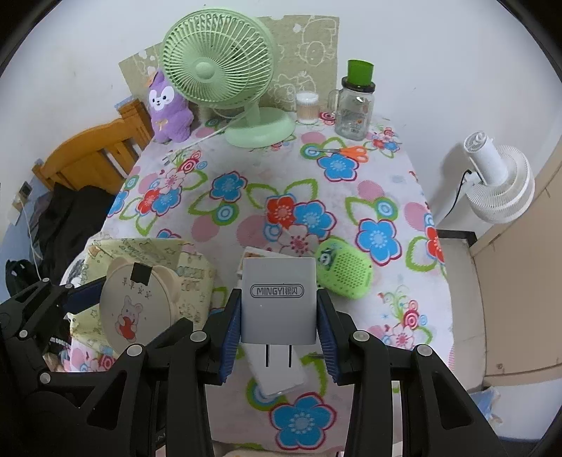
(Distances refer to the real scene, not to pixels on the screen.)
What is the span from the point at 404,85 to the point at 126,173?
1023 millimetres

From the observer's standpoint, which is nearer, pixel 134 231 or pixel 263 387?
pixel 263 387

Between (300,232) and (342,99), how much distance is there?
30.6 centimetres

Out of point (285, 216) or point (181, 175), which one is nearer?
point (285, 216)

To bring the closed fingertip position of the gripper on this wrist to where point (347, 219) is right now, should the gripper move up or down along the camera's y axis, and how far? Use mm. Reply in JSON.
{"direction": "up", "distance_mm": 72}

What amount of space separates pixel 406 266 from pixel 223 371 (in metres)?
0.316

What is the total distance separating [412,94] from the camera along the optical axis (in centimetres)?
41.4

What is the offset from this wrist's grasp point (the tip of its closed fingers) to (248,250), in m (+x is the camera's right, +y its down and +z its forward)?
(-0.046, -0.023, 0.182)

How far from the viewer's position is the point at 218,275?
317mm

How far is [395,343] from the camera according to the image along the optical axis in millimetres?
245

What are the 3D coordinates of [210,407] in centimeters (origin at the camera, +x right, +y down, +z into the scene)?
(-9.4, 23.0, 22.2)

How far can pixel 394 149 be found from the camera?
0.427 m

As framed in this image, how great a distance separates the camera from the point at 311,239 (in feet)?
1.095

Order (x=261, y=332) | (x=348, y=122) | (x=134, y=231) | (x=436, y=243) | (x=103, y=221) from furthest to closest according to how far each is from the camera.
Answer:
1. (x=103, y=221)
2. (x=348, y=122)
3. (x=134, y=231)
4. (x=436, y=243)
5. (x=261, y=332)

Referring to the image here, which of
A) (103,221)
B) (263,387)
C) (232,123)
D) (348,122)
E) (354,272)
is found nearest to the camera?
(263,387)

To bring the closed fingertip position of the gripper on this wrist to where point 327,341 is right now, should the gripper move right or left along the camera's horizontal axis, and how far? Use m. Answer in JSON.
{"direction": "right", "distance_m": 0.020}

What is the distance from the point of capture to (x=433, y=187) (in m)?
0.717

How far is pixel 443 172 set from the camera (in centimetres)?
63.3

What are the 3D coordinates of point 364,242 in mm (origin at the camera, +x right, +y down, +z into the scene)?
(133, 3, 322)

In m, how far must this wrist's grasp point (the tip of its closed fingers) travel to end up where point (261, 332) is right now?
0.031

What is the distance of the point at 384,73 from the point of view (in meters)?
0.387

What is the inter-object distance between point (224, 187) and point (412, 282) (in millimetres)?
373

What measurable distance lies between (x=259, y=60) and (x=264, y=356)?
1.361ft

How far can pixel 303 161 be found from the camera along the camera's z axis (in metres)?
0.419

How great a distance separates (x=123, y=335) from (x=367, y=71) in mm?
519

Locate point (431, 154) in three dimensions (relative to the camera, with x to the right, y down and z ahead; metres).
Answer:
(0.536, -0.305, 0.581)
